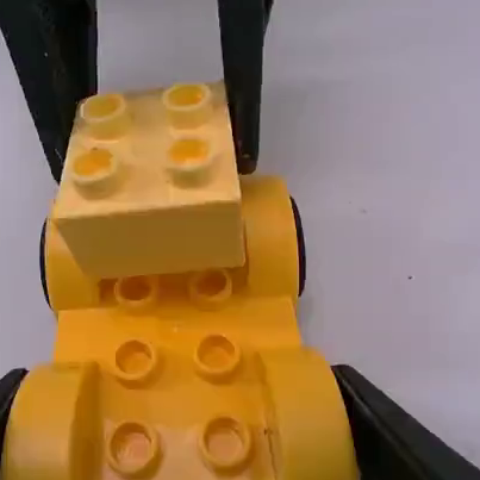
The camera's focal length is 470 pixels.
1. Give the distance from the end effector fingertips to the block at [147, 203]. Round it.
0.04 m
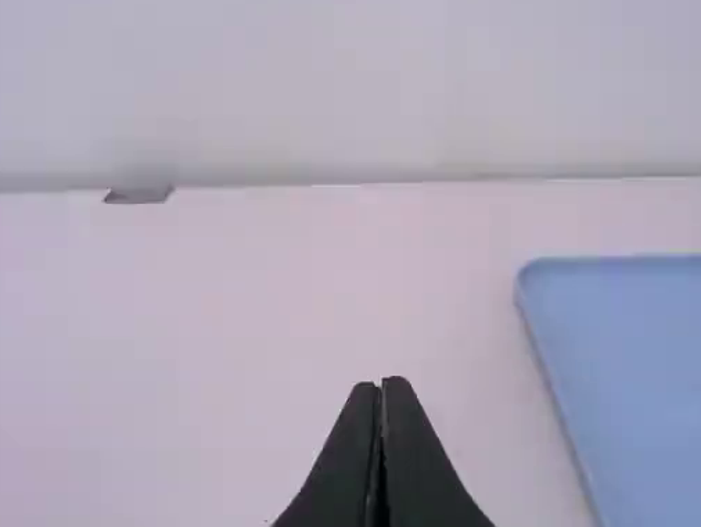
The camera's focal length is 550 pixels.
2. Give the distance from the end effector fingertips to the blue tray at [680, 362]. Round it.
0.33 m
